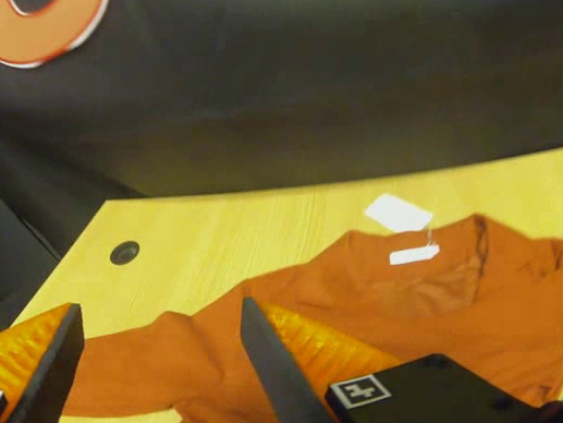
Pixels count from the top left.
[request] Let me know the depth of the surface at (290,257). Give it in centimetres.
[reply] About 47.0 centimetres
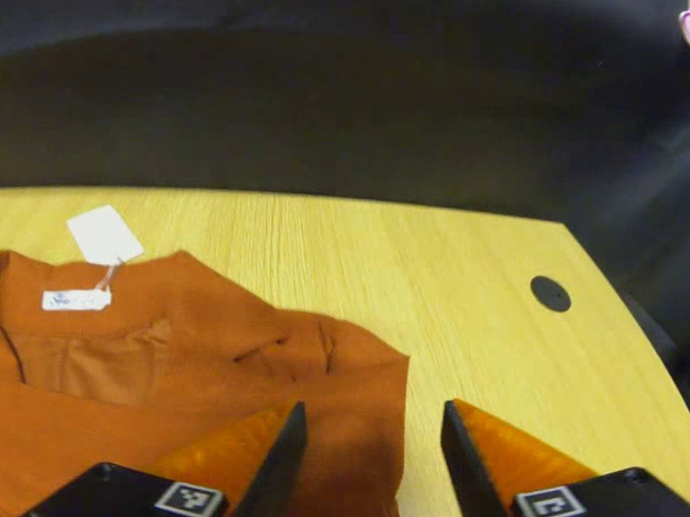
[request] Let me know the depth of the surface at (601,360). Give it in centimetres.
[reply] About 27.4 centimetres
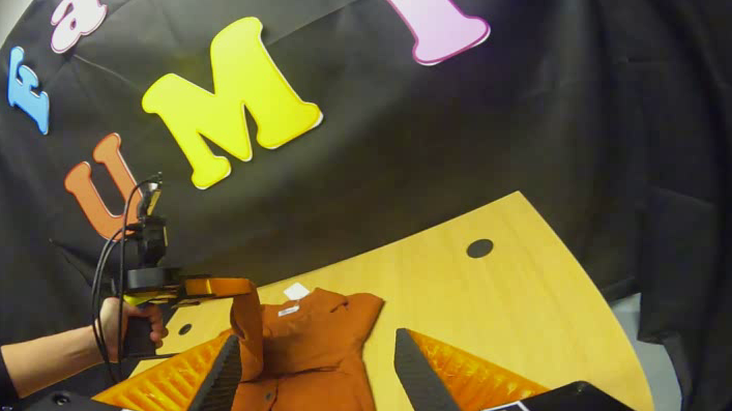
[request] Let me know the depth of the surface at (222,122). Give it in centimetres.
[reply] About 38.8 centimetres
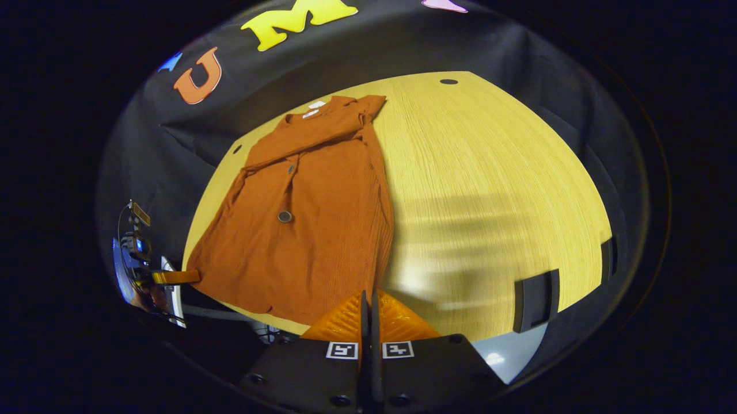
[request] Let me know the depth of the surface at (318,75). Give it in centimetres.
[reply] About 46.5 centimetres
